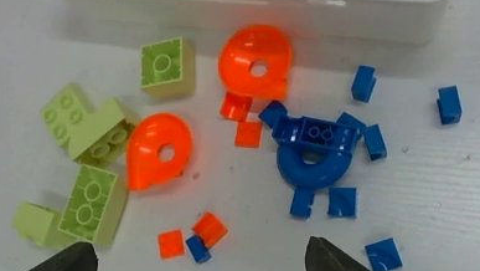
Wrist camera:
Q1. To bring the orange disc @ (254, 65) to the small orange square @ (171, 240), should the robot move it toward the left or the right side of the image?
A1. left

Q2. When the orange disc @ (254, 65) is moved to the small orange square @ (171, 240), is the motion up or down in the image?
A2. down

